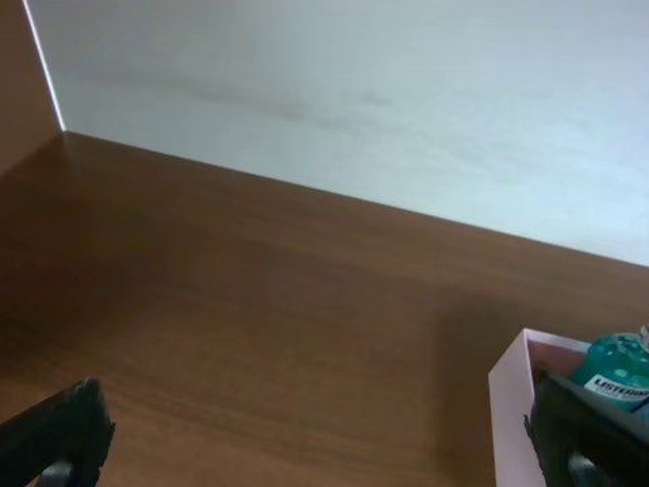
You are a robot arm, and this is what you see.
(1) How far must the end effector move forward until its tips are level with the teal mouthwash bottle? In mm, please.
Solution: Along where the gripper points, the separation between its tips and the teal mouthwash bottle is 225 millimeters.
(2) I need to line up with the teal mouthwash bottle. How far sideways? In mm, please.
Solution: Seen from the wrist camera, the teal mouthwash bottle is offset from the fingertips by 272 millimeters to the right.
